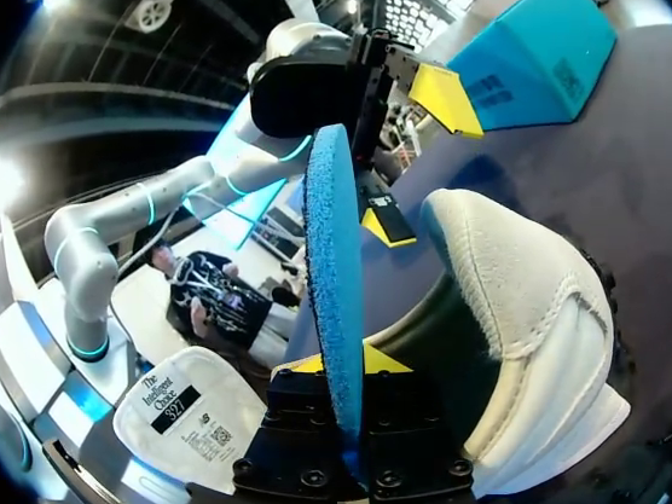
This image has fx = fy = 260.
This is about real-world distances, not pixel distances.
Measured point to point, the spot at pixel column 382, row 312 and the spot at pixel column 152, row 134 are 5668 mm apart.
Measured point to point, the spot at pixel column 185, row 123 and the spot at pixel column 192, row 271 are 4853 mm apart.
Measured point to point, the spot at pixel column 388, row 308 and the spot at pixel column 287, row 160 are 268 mm apart.
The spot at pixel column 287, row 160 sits 378 mm from the camera.
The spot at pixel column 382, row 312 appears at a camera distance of 319 mm.
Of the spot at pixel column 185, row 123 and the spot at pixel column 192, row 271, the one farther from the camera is the spot at pixel column 185, row 123.
